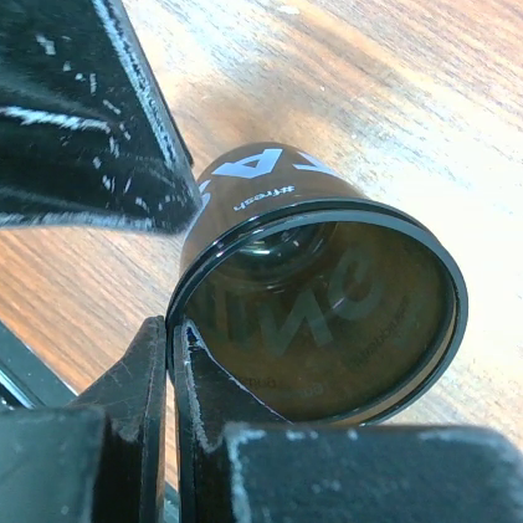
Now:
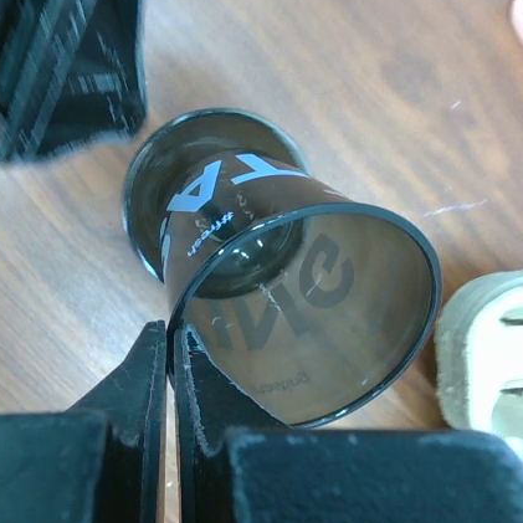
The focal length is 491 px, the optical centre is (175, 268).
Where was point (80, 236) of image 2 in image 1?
hidden
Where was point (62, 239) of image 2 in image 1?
hidden
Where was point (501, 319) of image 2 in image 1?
out of view
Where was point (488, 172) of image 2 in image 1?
out of view
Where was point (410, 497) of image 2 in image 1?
on the gripper
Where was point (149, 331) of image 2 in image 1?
on the gripper
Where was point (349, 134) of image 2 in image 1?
out of view
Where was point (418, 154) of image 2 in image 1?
out of view
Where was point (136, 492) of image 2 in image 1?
on the gripper
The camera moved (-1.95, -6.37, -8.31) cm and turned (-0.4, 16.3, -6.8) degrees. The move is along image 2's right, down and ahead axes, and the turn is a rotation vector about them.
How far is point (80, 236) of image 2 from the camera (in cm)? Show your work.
Match in image 1: hidden, so can't triangulate
Depth by eye: about 32.3 cm
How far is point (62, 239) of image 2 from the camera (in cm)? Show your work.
Match in image 1: hidden, so can't triangulate
Depth by eye: about 32.3 cm
